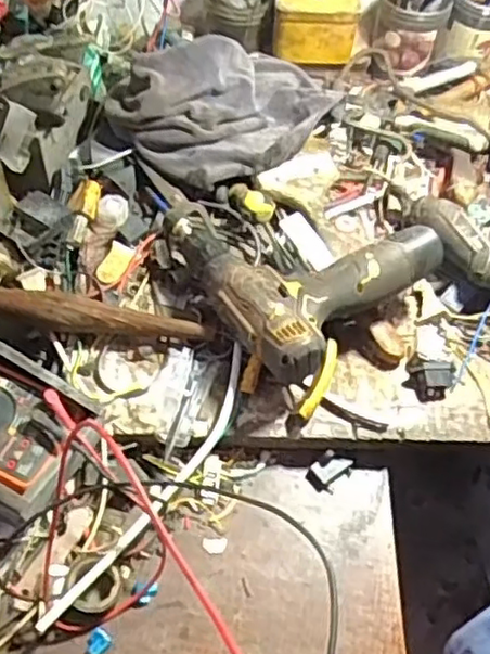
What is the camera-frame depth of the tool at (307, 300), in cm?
66.5
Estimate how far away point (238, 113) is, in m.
0.713
